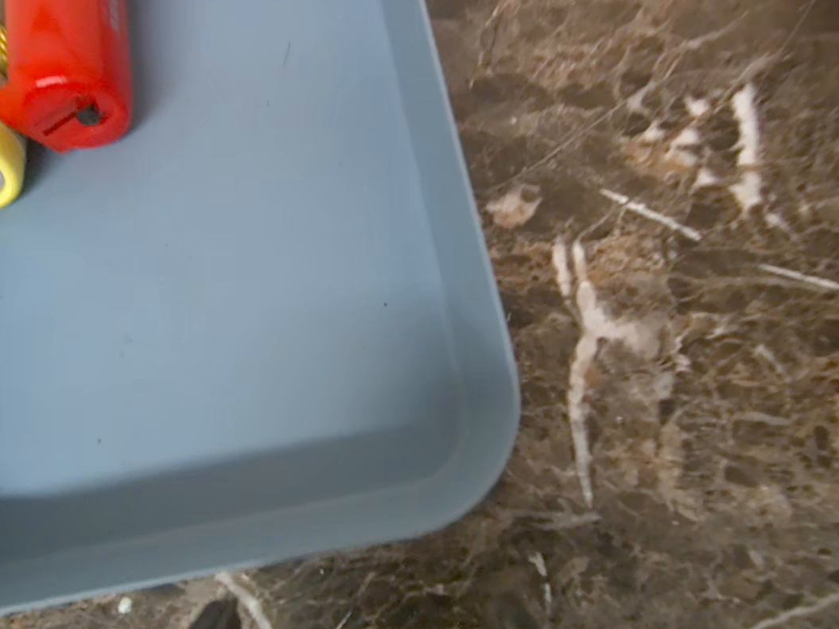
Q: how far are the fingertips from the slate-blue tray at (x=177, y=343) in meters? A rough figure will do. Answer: 0.10
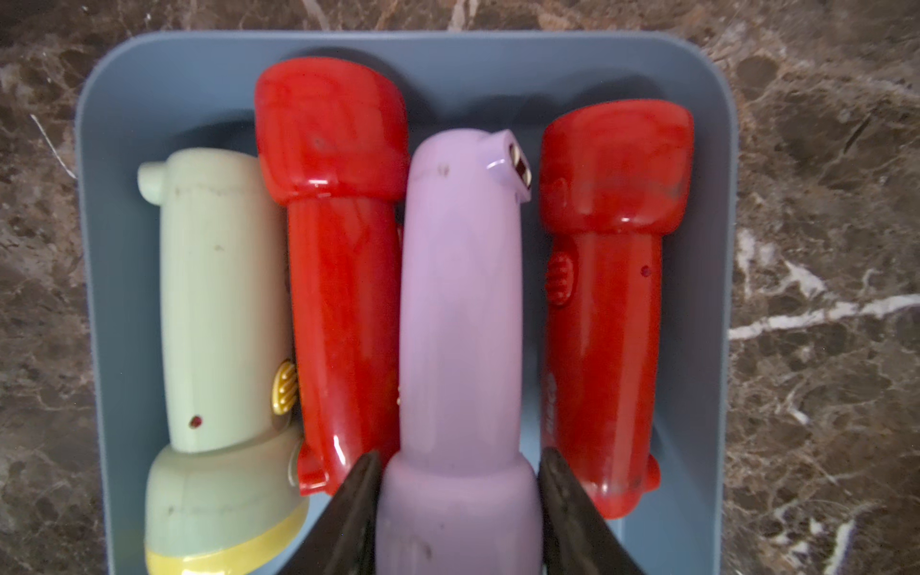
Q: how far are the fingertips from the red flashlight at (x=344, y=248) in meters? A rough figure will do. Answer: 0.07
